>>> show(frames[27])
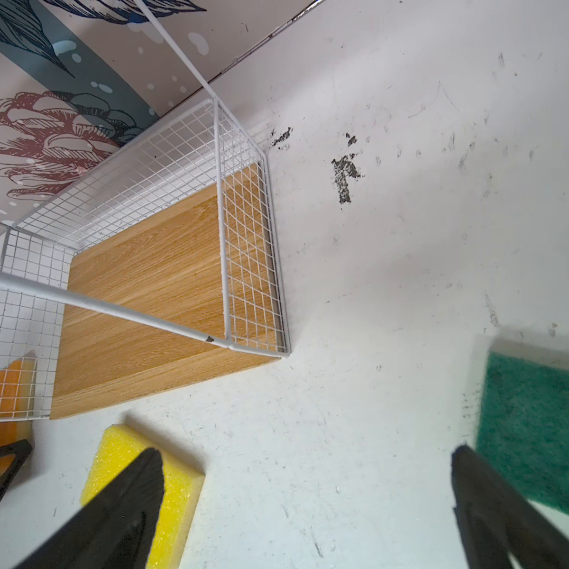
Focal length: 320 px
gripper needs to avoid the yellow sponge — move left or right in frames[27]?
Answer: right
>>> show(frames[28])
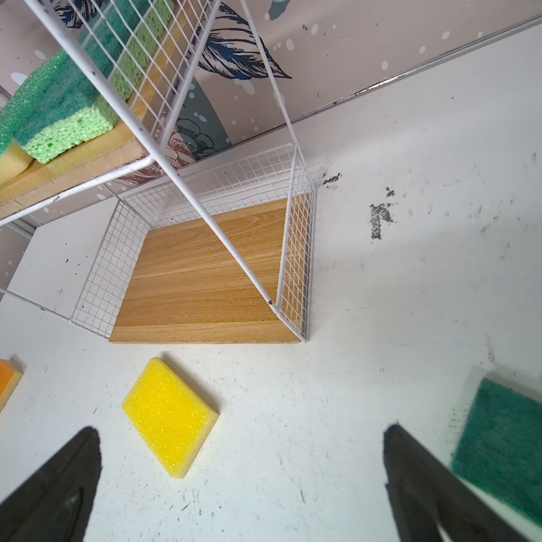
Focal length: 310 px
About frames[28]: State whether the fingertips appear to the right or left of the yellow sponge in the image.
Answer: right
